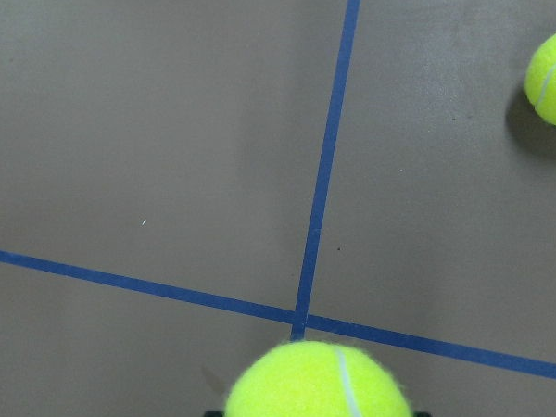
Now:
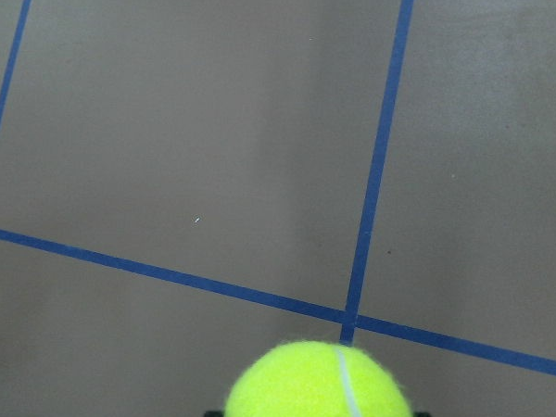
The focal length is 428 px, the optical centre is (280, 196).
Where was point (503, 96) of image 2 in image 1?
[450, 89]
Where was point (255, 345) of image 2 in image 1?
[205, 349]
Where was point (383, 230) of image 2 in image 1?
[332, 227]
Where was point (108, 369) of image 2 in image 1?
[53, 380]
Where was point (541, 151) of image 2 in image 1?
[488, 143]
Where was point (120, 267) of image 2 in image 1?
[65, 273]
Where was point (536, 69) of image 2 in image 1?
[481, 61]
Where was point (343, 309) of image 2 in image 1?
[293, 309]
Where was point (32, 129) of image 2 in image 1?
out of view
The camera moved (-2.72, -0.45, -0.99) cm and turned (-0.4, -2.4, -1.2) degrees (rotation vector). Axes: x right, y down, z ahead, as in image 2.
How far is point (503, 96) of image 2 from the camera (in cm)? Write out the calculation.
In image 1: (450, 89)
Lens distortion: small
Corrected for the turn = (450, 89) rotated by (0.4, 2.4, 1.2) degrees = (474, 88)
Parallax in x = 474 − 503 = -29 px
Pixels from centre = 474 − 280 = 194 px
Depth = (focal length × move right − pixels from centre × move ahead) ÷ parallax = (428 × (-2.72) − 194 × (-0.99)) ÷ (-29) = (-1164.16 − (-192.06)) ÷ (-29) = -972.1 ÷ (-29) = 33.5 cm
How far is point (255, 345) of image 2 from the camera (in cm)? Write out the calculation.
In image 1: (205, 349)
Lens distortion: small
Corrected for the turn = (205, 349) rotated by (0.4, 2.4, 1.2) degrees = (220, 343)
Parallax in x = 220 − 255 = -35 px
Pixels from centre = 220 − 280 = -60 px
Depth = (focal length × move right − pixels from centre × move ahead) ÷ parallax = (428 × (-2.72) − (-60) × (-0.99)) ÷ (-35) = (-1164.16 − 59.4) ÷ (-35) = -1223.56 ÷ (-35) = 35.0 cm
